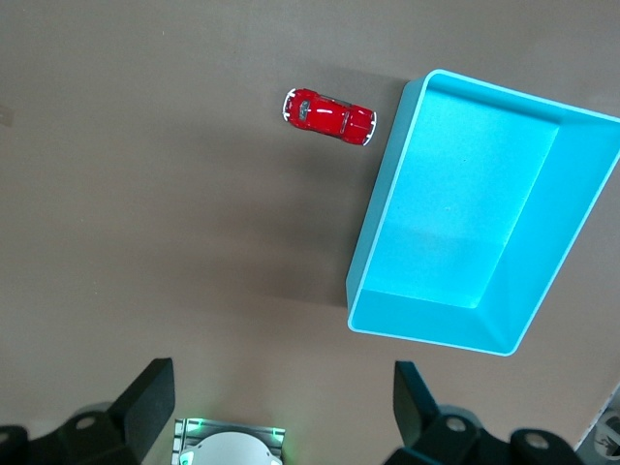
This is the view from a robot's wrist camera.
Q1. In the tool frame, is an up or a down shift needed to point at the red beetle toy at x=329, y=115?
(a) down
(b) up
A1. (b) up

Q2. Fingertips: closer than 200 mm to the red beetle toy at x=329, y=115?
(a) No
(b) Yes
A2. (a) No

